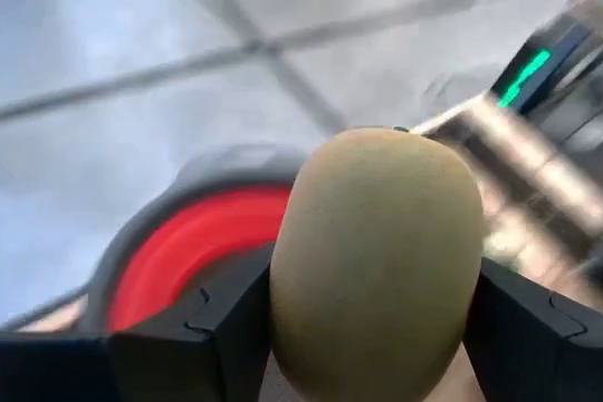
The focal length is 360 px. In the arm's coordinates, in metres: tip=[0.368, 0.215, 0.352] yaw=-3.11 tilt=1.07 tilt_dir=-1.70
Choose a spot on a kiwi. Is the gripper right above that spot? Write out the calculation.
Kiwi: pixel (377, 264)
Going straight down, the gripper lands at: (365, 267)
Error right in the image ≈ -0.009 m, after correcting for the viewing angle (in raw pixels, the point is right of the landing spot)
Error up in the image ≈ -0.017 m
Image right, in the arm's axes = (cos(yaw), sin(yaw)) = (cos(-3.11), sin(-3.11)) = (-1.000, -0.032)
Image up, in the arm's axes = (-sin(yaw), cos(yaw)) = (0.032, -1.000)
Move = error right · image right + error up · image up = -0.009 · (-1.000, -0.032) + (-0.017) · (0.032, -1.000) = (0.008, 0.017) m
Target = tip + move = (0.368, 0.215) + (0.008, 0.017) = (0.376, 0.232) m
Distance to move = √(0.008² + 0.017²) = 0.019 m
Lined up (within 0.02 m)? 0.019 < 0.02, so yes
